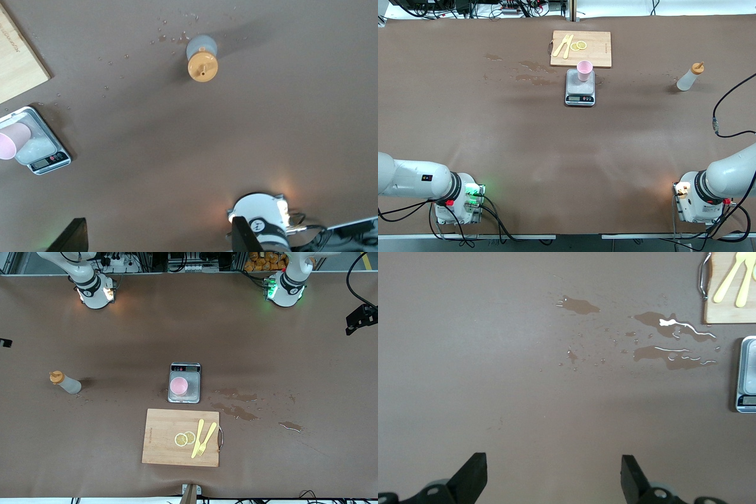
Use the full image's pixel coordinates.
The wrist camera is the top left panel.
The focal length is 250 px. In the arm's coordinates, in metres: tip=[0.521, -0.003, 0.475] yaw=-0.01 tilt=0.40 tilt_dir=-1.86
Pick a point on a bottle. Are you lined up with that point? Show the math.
Bottle: at (202, 60)
Spot straight below the gripper: (192, 58)
Offset right in the image ≈ 0.023 m
Offset up in the image ≈ 0.031 m
Image right, in the arm's axes = (cos(yaw), sin(yaw)) = (cos(-0.01), sin(-0.01)) = (1.000, -0.010)
Image up, in the arm's axes = (-sin(yaw), cos(yaw)) = (0.010, 1.000)
Move = offset right × image right + offset up × image up = 0.023 × (1.000, -0.010) + 0.031 × (0.010, 1.000) = (0.023, 0.031) m
New position = tip + move = (0.521, -0.003) + (0.023, 0.031) = (0.544, 0.028) m
Length of the move = √(0.023² + 0.031²) = 0.039 m
Lined up (within 0.02 m)? 0.039 ≥ 0.02, so no
